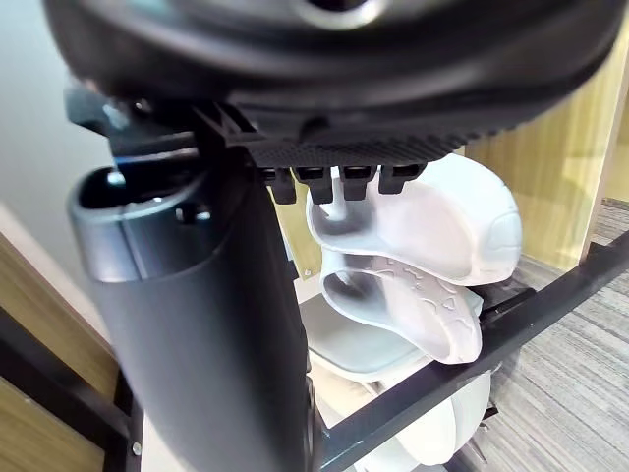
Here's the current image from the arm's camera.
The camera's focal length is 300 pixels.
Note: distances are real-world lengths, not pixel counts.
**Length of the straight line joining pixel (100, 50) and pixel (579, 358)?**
Approximately 966 mm.

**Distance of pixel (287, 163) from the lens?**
Roughly 76 mm from the viewpoint.

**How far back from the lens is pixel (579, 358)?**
695 mm, roughly.

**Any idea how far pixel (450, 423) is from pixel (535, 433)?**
My estimate is 540 mm.

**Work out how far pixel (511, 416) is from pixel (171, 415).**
Approximately 1343 mm.

